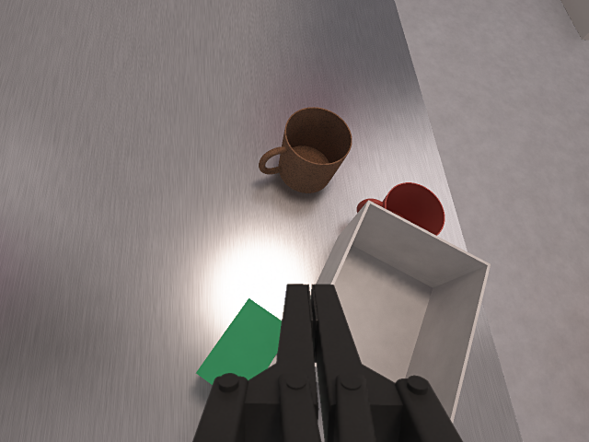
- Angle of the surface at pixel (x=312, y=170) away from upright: 2 deg
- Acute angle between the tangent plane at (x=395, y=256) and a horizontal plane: 90 deg
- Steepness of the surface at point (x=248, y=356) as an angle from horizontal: 0 deg
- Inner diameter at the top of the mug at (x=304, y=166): 10 cm
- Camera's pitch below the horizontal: 65 deg
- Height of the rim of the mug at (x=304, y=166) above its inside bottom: 9 cm
